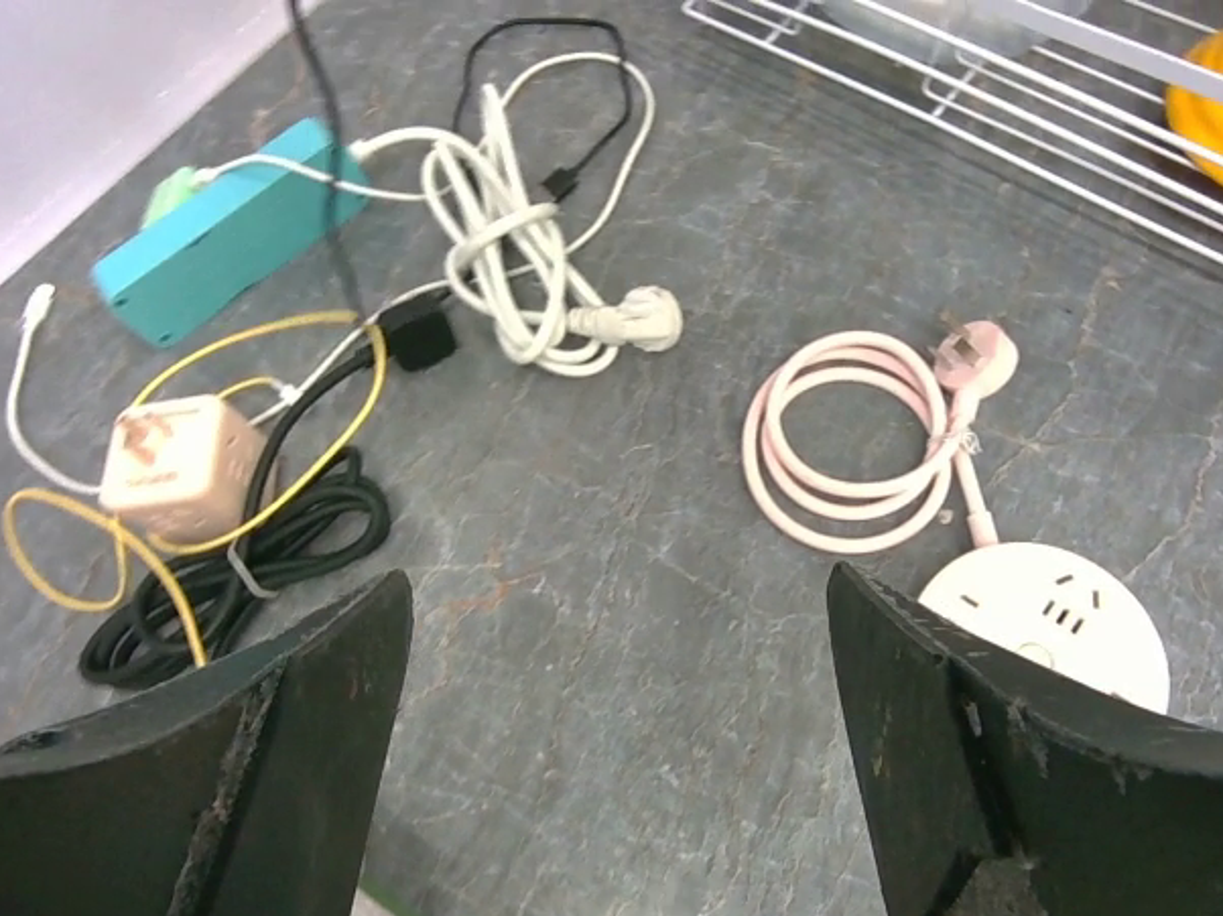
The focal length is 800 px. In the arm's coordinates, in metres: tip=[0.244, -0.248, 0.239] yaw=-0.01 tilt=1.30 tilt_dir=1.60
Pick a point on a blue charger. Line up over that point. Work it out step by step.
Blue charger: at (244, 224)
Where the gripper would land: (703, 735)
Gap right in the picture ≈ -0.243 m
Gap up in the picture ≈ 0.279 m
Picture right, in the arm's axes = (cos(yaw), sin(yaw)) = (cos(-0.01), sin(-0.01)) = (1.000, -0.010)
Picture up, in the arm's axes = (-sin(yaw), cos(yaw)) = (0.010, 1.000)
Move = gap right × picture right + gap up × picture up = -0.243 × (1.000, -0.010) + 0.279 × (0.010, 1.000) = (-0.240, 0.281) m
Goal = tip + move = (0.244, -0.248) + (-0.240, 0.281) = (0.004, 0.033) m
Length of the move = √((-0.240)² + 0.281²) = 0.370 m
Lined up before the move (within 0.02 m)? 0.370 ≥ 0.02, so no
